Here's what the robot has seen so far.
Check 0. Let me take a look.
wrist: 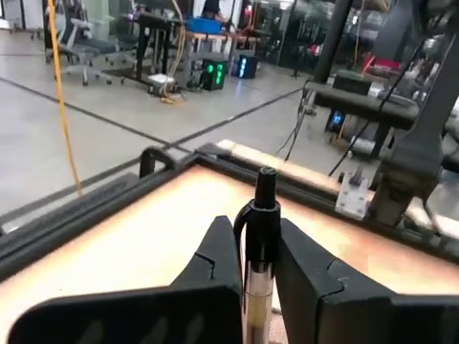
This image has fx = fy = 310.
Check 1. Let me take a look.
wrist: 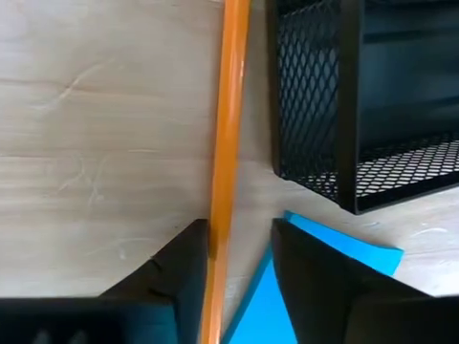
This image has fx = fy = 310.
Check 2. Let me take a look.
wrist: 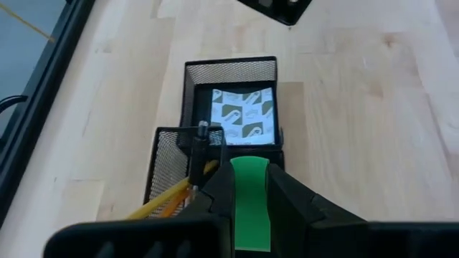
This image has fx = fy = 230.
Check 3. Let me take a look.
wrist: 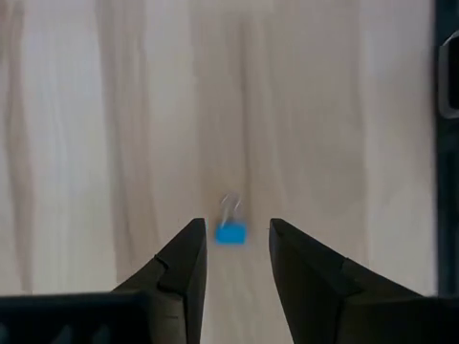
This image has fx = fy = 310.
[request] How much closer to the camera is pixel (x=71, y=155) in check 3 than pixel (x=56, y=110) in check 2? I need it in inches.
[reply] 6.7 inches
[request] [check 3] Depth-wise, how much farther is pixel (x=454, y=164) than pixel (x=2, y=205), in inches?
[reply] 1.6 inches
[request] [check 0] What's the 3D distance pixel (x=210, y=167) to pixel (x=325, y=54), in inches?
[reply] 24.0 inches
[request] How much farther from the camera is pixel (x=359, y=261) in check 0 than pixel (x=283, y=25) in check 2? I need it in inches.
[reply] 4.3 inches
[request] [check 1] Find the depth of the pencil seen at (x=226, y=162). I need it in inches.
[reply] 3.8 inches
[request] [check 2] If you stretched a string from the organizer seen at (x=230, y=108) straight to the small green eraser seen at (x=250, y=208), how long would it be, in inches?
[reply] 7.3 inches
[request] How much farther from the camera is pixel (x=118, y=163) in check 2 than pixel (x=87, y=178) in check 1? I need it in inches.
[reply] 7.6 inches
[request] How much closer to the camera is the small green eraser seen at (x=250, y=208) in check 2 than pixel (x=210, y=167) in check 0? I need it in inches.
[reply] 19.8 inches
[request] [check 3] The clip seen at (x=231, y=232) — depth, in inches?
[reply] 6.3 inches
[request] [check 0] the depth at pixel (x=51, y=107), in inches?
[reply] 115.9 inches
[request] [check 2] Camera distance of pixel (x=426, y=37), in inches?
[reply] 11.8 inches
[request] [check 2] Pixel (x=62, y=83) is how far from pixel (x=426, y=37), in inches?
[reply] 19.8 inches
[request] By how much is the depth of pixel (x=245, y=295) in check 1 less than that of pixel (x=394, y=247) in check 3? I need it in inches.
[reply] 2.2 inches
